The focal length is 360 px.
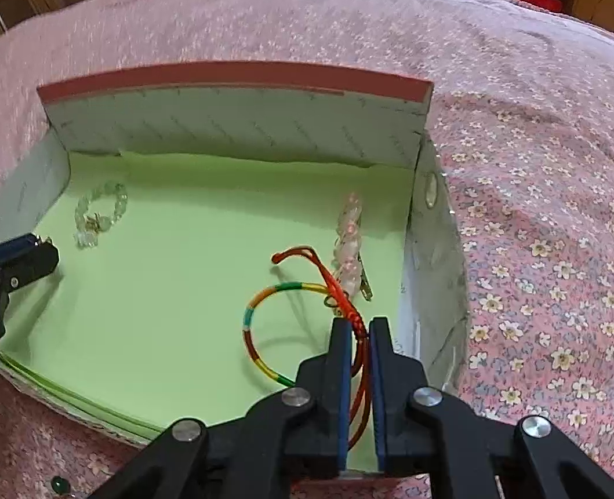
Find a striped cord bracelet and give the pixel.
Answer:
[264,294]

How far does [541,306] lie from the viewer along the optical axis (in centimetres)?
14.4

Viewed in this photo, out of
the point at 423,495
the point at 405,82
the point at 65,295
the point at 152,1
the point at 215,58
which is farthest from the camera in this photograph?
the point at 152,1

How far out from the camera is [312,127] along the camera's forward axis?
0.594 feet

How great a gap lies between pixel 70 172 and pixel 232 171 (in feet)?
0.52

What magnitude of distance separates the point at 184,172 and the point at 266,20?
0.30 m

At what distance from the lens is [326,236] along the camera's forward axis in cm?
19.2

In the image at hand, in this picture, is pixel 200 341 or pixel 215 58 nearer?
pixel 200 341

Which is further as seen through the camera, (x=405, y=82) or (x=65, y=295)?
(x=65, y=295)

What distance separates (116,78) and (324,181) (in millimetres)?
146

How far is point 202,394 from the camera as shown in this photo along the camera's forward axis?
14.2 centimetres

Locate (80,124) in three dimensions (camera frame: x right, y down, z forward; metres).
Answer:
(-0.168, -0.087, 0.209)

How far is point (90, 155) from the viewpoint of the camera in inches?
9.17

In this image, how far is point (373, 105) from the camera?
6.29 inches

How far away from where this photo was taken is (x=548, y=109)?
233 millimetres

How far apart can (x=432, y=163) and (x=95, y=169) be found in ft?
0.78

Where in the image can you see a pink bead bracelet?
(351,236)

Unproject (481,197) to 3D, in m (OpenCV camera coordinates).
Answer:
(0.105, -0.031, 0.196)

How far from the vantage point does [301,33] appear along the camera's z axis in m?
0.35
